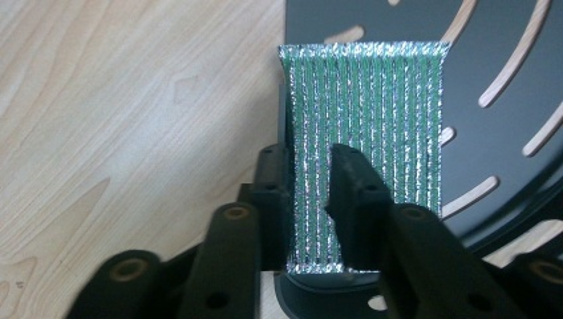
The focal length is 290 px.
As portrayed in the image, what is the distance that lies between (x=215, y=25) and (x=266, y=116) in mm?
61

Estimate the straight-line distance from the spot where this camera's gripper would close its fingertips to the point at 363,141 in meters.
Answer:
0.05

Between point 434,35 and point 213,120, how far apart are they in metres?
0.14

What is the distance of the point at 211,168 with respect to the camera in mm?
176

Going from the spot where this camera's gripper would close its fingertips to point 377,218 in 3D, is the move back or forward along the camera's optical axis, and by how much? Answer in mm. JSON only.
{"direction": "back", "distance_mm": 36}

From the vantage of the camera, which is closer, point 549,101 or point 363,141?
point 363,141

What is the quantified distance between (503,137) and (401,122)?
0.254 ft

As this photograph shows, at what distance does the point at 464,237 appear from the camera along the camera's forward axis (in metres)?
0.17

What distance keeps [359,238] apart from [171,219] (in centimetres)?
13.5

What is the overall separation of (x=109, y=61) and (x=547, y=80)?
0.26 m

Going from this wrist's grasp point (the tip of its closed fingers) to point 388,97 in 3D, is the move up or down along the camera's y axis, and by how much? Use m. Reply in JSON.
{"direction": "up", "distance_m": 0.038}

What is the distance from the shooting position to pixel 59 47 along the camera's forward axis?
0.566ft

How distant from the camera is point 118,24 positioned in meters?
0.17

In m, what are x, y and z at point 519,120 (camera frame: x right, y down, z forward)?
(0.141, -0.023, 0.169)

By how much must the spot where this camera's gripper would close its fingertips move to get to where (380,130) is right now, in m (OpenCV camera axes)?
(0.040, -0.022, 0.030)

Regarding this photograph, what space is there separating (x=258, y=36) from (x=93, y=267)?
17.8 cm

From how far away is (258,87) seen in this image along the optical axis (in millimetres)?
171

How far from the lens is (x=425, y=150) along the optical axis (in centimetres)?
14.3

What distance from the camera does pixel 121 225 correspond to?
180mm

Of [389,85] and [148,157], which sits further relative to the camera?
[148,157]

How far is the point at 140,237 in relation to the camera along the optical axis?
181 millimetres

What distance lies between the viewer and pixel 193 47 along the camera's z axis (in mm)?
171

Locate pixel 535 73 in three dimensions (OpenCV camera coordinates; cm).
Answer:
(14.8, -5.0, 16.7)

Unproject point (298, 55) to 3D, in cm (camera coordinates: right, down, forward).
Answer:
(0.8, -5.2, 14.3)

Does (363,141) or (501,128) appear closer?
(363,141)
